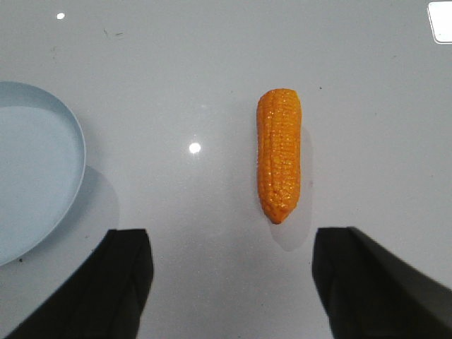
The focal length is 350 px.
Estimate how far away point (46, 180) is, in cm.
37.1
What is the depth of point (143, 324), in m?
0.294
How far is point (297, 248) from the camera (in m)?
0.310
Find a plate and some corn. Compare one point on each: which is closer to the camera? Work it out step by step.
Plate: pixel (43, 151), depth ≈ 39.0 cm
Corn: pixel (278, 106), depth ≈ 32.9 cm
Comparison: 32.9 < 39.0
Closer: corn
